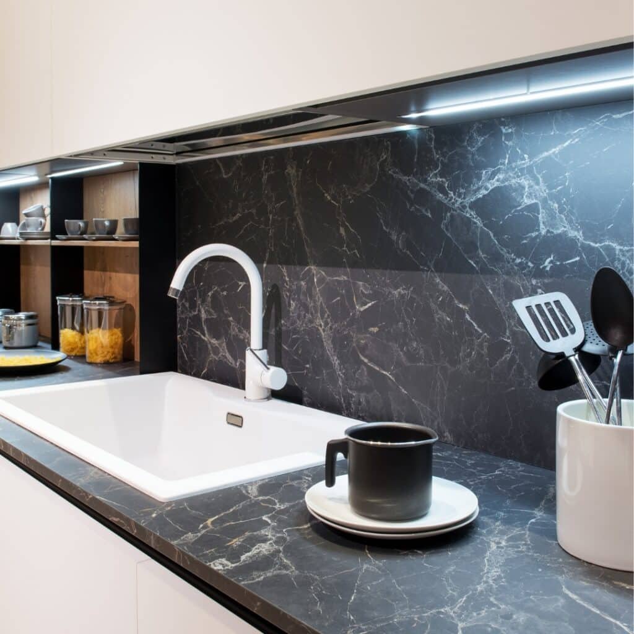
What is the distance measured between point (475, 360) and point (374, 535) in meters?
0.54

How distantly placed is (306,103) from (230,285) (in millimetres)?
992

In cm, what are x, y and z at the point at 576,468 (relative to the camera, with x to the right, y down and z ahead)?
(32, 19, 94)

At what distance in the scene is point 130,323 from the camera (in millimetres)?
2602

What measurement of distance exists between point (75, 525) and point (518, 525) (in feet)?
2.42

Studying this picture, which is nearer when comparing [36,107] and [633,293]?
[633,293]

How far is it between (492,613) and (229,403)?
3.83 feet

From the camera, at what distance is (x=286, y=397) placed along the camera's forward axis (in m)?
1.91

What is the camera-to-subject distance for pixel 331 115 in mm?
1568

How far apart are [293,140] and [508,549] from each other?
3.71 ft

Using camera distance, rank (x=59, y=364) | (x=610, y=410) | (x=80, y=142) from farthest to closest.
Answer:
1. (x=59, y=364)
2. (x=80, y=142)
3. (x=610, y=410)

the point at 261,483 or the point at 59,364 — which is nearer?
the point at 261,483

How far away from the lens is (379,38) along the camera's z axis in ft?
3.38

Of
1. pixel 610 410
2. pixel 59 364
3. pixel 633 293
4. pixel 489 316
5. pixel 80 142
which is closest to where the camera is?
pixel 610 410

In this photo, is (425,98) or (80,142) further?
(80,142)

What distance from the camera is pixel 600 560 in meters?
0.94

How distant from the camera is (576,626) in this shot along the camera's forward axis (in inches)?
31.7

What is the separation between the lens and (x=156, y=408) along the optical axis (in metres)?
2.16

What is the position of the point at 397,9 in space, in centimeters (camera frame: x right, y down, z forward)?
(11, -41, 101)

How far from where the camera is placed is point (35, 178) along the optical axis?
9.73ft

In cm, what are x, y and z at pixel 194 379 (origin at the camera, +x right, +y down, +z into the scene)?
(-35, 18, 218)

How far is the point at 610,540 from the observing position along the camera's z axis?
93 cm

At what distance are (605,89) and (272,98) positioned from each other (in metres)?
0.50
